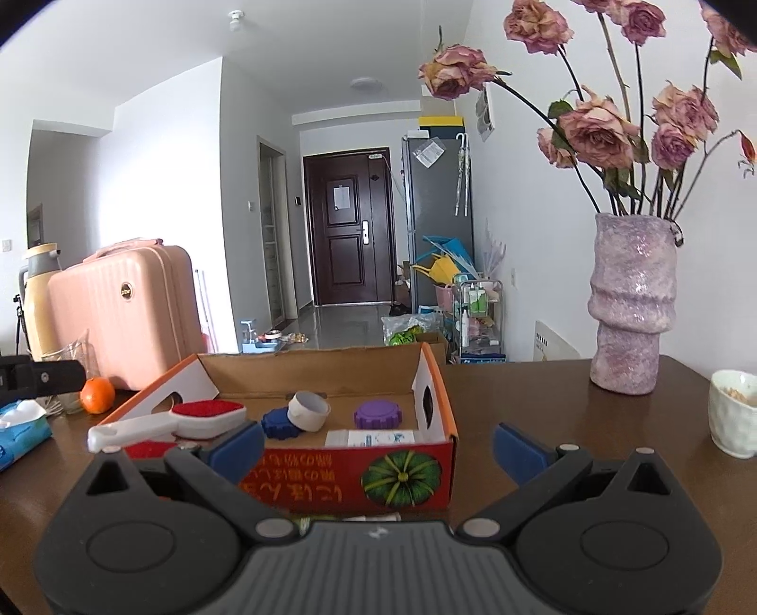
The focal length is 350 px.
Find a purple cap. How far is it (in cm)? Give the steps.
Location: (374, 415)
Endpoints: (354, 414), (401, 414)
Apparent size = 401 - 354 = 47 px
Real size ≈ 5.3 cm
Distance = focal length * real size / apparent size = 350 * 5.3 / 47 = 39.5 cm
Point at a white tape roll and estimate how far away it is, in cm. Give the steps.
Location: (308, 410)
Endpoints: (289, 402), (325, 420)
Apparent size = sqrt((325 - 289)^2 + (420 - 402)^2) = 40 px
Real size ≈ 4.5 cm
Distance = focal length * real size / apparent size = 350 * 4.5 / 40 = 39.4 cm
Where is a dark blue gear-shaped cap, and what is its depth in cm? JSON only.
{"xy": [277, 426], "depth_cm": 37.1}
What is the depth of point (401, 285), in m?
4.303
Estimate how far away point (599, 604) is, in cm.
3.2
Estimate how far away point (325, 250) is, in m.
4.653
